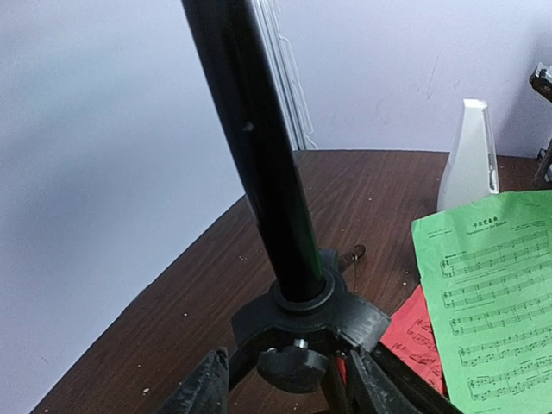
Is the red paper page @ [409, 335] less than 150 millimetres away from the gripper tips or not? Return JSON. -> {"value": false}
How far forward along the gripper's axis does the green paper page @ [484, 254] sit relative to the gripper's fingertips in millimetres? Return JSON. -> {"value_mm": 212}
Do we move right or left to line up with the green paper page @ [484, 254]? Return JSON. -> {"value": "right"}
